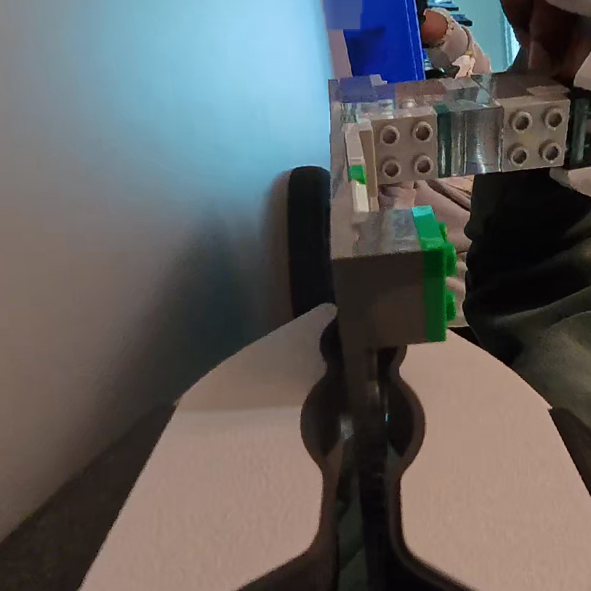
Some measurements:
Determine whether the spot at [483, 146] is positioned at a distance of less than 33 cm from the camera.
Yes

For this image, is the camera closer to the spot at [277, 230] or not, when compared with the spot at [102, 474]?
No

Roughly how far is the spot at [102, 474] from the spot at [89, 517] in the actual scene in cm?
0.8 cm

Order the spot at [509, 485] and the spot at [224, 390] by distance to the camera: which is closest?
The spot at [509, 485]

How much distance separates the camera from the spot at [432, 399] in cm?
9.3 cm

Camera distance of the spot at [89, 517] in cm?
7.6 cm

